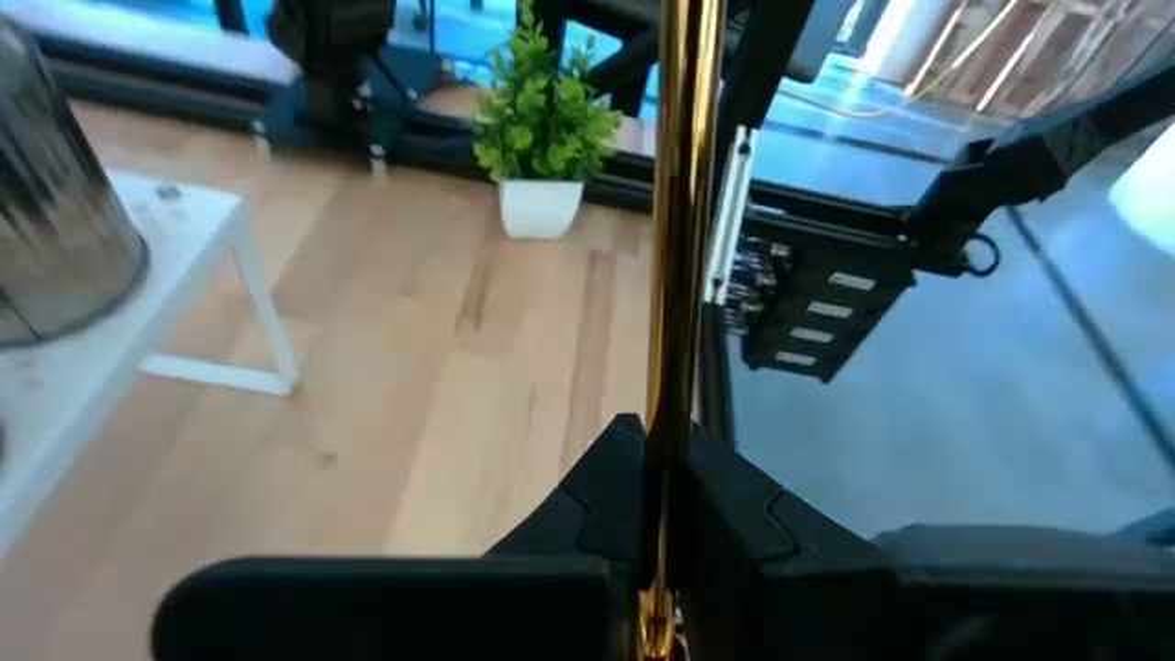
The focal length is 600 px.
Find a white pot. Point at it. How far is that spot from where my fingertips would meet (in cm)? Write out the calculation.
Where the fingertips would meet: at (648, 440), depth ≈ 11.0 cm
White pot: at (540, 202), depth ≈ 50.0 cm
Forward = object depth − fingertip depth = 50.0 − 11.0 = 39.0 cm
Right of the fingertips ≈ -5.4 cm
Down from the fingertips ≈ -13.1 cm
Total distance = √(forward² + right² + down²) = √(39.0² + (-5.4)² + (-13.1)²) = 41.5 cm
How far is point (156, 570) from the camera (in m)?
0.317
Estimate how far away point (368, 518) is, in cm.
35.4
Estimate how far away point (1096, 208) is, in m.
2.620
